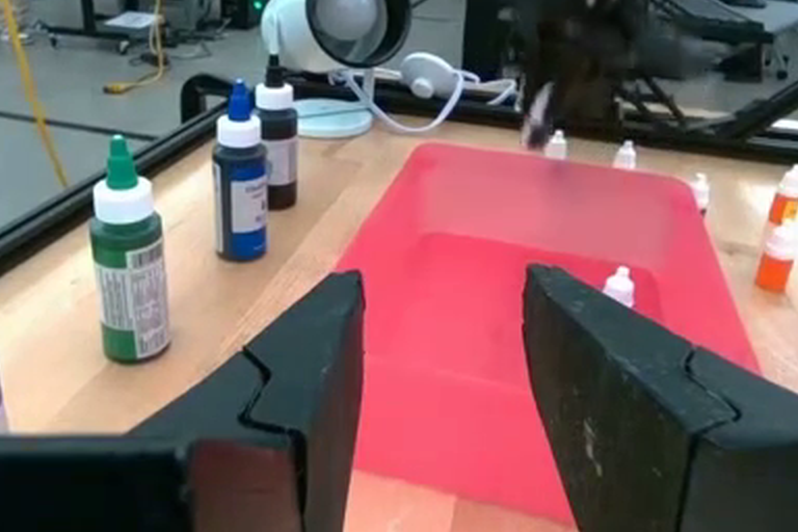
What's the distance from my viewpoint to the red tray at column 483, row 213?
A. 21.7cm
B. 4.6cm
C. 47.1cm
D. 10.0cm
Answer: C
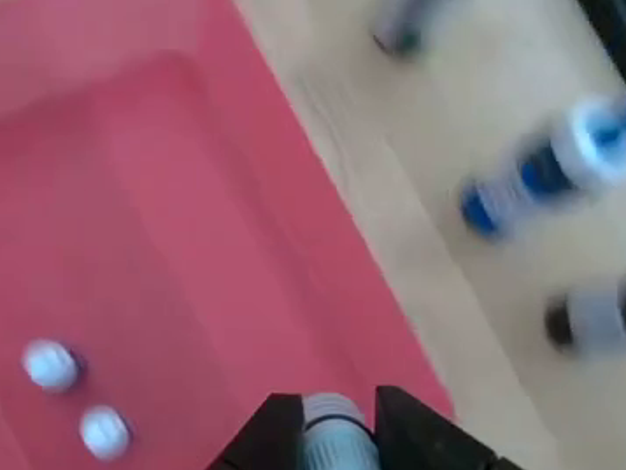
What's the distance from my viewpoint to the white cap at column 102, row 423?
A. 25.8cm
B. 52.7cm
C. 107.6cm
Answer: A
